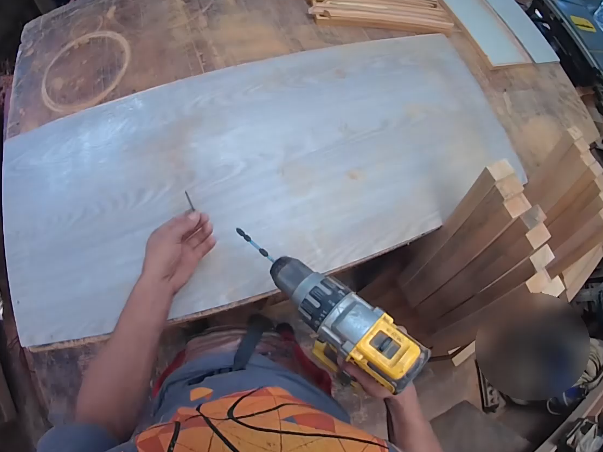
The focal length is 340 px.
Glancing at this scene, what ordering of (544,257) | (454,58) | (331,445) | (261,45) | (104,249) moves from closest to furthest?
(331,445), (544,257), (104,249), (261,45), (454,58)

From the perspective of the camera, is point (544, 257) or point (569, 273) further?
point (569, 273)

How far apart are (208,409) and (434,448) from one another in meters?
0.312

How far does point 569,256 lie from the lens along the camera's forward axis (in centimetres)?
74.2

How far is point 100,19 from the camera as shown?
0.672m

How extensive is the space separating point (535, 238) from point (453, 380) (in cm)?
125.4

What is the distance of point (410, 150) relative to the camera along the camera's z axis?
0.680 m

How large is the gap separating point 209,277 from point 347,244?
10.11 inches

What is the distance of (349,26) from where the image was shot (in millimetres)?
742

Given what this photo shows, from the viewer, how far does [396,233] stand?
0.637m

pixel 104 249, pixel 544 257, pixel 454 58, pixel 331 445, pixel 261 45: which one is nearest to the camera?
pixel 331 445

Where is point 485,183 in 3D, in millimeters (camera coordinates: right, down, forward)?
(309, -62, 497)

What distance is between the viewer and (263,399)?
0.360 metres

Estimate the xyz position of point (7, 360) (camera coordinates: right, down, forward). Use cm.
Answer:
(-143.0, 75.3, 108.5)

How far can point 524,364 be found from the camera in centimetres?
125.2

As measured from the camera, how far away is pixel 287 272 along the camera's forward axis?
1.275 ft

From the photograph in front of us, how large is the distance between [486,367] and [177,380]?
1531 millimetres

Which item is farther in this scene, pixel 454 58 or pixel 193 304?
pixel 454 58

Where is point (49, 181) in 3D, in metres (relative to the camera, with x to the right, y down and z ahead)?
(-0.512, -0.077, 0.537)

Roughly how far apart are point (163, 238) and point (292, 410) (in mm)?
281

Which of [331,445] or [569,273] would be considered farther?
[569,273]

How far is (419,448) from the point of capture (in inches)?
14.32

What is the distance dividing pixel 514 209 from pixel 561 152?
31.3cm
